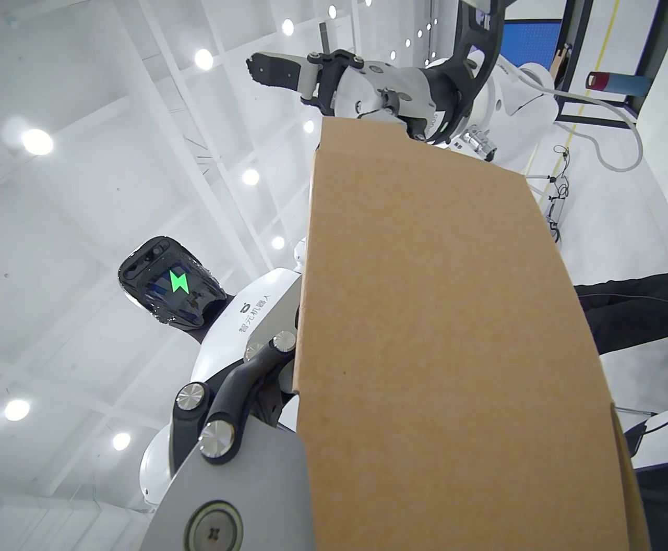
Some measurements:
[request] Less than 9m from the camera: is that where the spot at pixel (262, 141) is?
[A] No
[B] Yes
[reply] B
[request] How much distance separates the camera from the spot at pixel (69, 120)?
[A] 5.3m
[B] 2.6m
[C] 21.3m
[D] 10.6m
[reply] B
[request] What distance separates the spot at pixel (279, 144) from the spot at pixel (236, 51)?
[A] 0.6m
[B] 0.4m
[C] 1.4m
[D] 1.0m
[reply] C
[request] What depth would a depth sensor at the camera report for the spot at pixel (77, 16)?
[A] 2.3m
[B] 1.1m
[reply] A
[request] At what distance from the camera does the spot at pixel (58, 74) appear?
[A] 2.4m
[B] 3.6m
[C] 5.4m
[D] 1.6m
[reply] A
